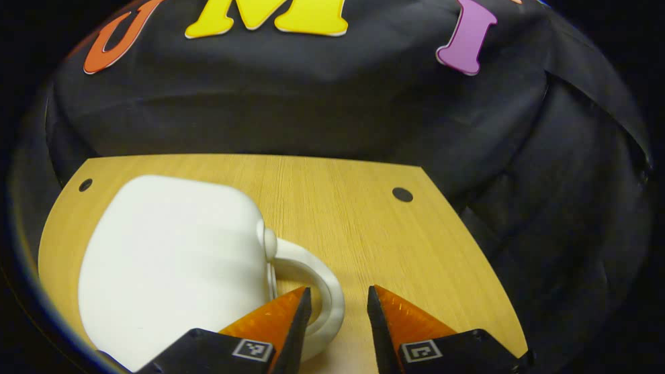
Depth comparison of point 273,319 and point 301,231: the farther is point 301,231.
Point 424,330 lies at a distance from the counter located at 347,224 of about 0.300 m.
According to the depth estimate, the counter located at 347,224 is 0.374 m from the camera.
